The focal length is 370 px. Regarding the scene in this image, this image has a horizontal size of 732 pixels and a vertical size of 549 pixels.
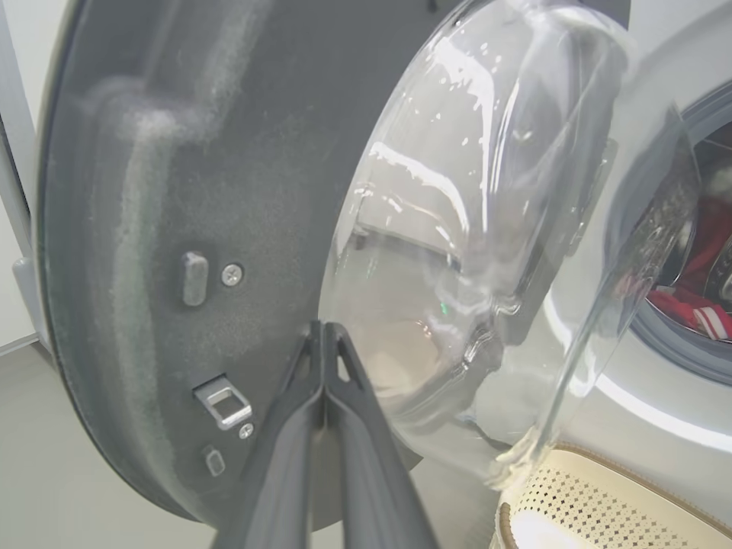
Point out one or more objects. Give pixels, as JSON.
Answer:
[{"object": "latch", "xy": [223, 402]}]

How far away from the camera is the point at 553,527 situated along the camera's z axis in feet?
1.82

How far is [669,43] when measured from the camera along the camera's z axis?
366mm

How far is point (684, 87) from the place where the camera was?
0.38 metres

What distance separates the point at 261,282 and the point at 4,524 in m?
0.52

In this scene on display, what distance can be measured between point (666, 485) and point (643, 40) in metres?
0.52

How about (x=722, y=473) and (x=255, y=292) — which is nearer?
(x=255, y=292)

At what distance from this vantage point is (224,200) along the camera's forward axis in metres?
0.09

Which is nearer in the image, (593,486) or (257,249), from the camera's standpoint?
(257,249)

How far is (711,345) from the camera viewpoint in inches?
17.85

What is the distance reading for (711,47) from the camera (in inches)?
14.00

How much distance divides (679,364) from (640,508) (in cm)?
20.7

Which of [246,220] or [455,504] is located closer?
[246,220]

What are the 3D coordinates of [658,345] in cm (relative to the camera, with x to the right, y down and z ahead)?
(33.9, 8.2, 45.9)

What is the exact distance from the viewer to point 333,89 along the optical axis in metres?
0.10

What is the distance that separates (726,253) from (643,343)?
130 mm

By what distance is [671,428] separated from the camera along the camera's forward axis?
471 millimetres

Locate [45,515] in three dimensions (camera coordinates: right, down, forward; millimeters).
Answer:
(-368, 279, 357)
